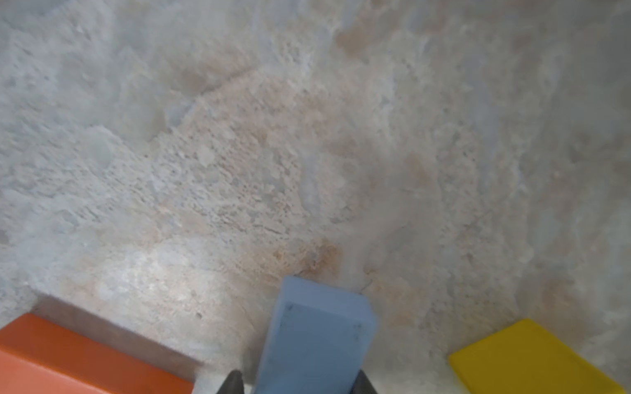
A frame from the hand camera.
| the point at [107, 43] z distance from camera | 7.5cm |
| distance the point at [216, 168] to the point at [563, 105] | 10.2cm |
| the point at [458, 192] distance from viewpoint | 8.9cm |
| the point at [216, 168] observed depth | 8.3cm |
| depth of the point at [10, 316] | 8.7cm |
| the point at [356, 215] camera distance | 8.8cm |
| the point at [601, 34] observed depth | 8.4cm |
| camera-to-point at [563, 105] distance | 8.7cm |
